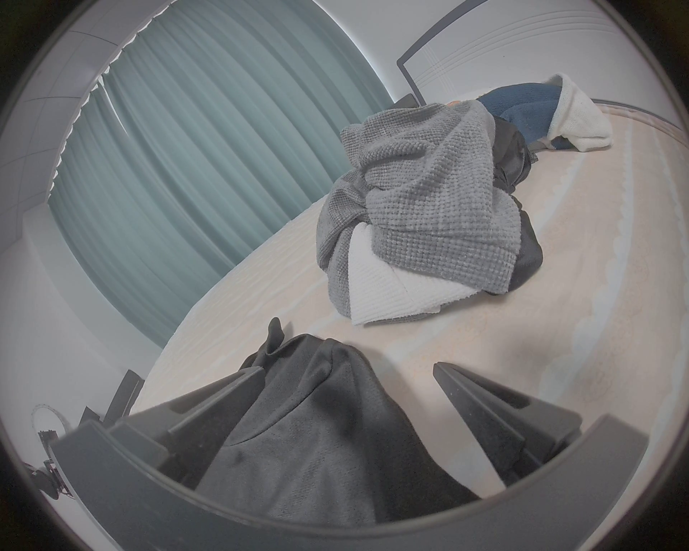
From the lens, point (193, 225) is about 44 in away.
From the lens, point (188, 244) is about 46 in away.
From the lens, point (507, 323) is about 3 in away.
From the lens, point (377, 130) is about 6 in away.
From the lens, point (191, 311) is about 40 in away.
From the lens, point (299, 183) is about 46 in away.
